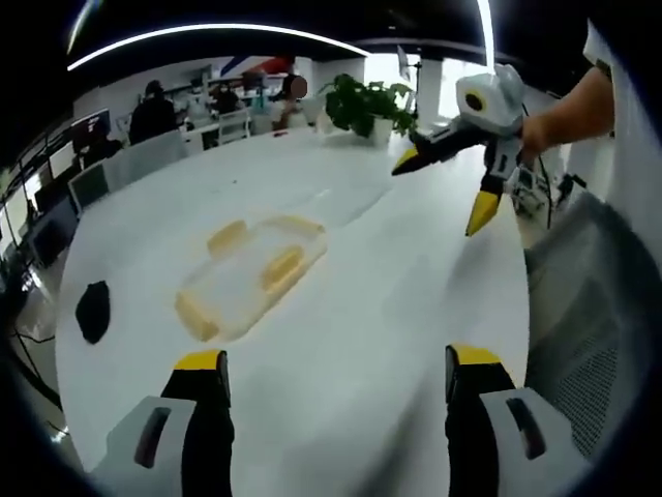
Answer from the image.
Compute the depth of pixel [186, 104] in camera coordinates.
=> 280.2 centimeters
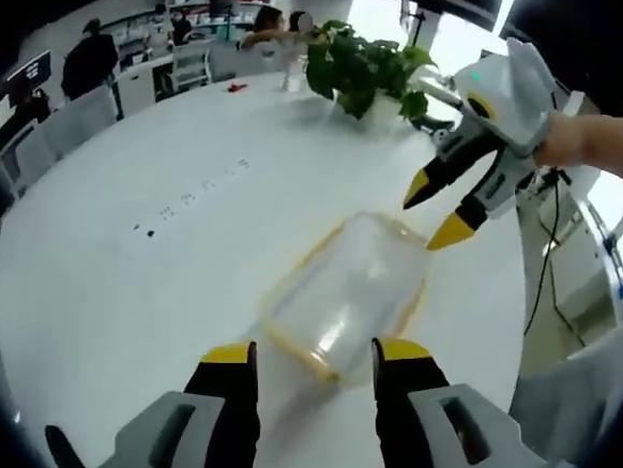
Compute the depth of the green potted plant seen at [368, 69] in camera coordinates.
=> 39.3 centimeters
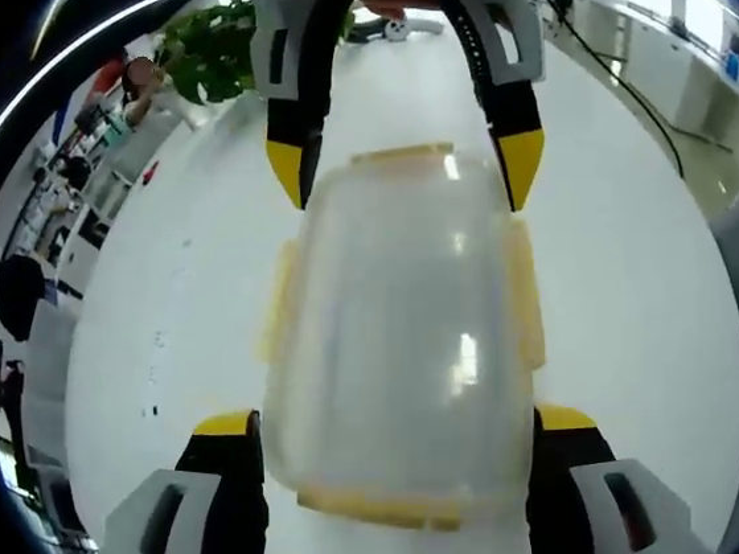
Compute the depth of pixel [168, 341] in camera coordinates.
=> 24.4 centimeters
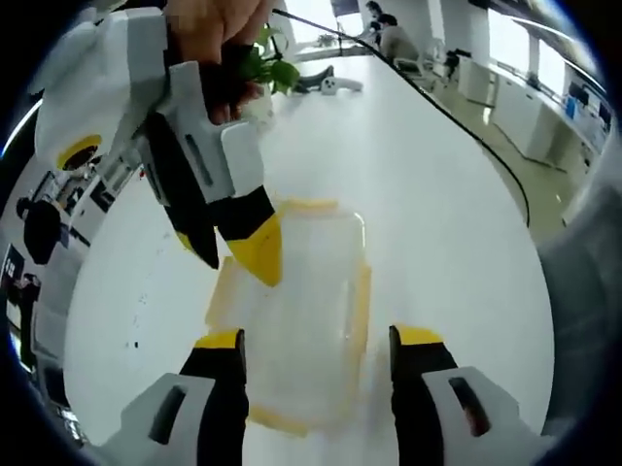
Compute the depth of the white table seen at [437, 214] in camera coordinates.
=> 23.2 centimeters
